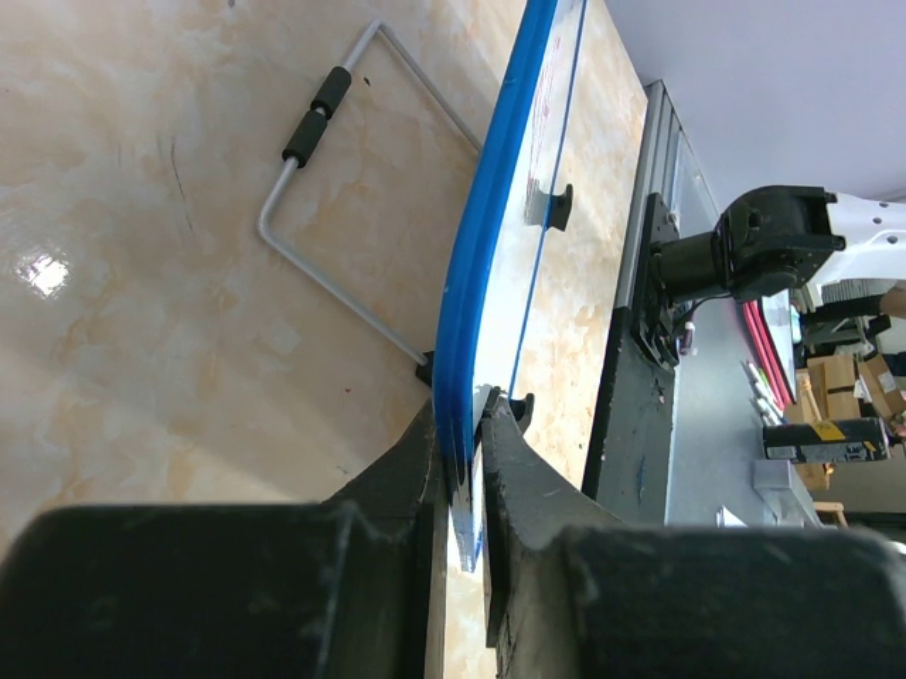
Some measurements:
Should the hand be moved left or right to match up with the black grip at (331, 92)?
left
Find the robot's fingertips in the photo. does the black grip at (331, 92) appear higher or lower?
higher
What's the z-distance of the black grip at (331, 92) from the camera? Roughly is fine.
~25 centimetres
